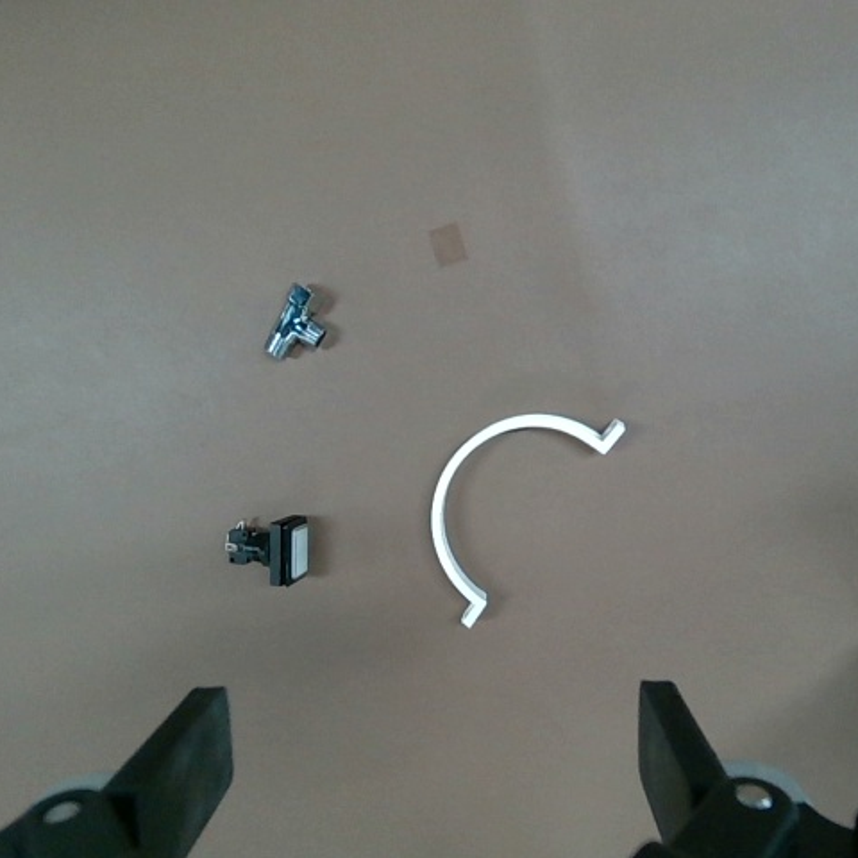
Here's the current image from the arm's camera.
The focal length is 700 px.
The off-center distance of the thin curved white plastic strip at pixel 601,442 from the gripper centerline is 0.100 m to the right.
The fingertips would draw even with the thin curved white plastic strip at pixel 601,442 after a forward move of 0.363 m.
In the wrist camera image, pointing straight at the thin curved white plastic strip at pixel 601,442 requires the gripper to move up.
